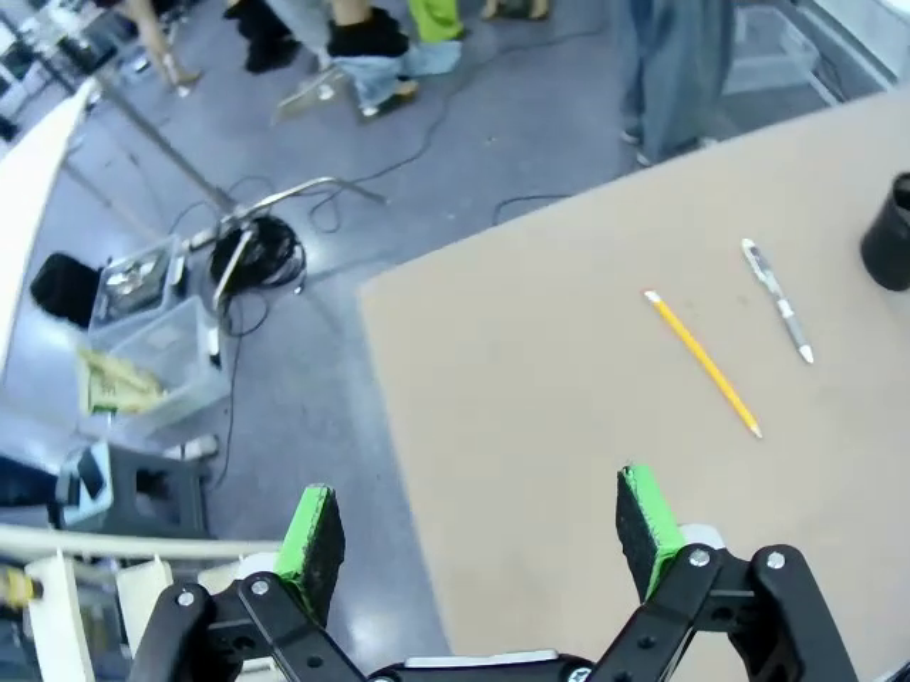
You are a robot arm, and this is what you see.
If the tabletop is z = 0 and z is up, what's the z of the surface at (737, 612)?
Around 34.9 cm
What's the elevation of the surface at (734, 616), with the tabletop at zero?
Around 34.8 cm
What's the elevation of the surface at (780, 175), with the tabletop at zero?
Around 0.0 cm
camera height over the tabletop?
Around 46.0 cm
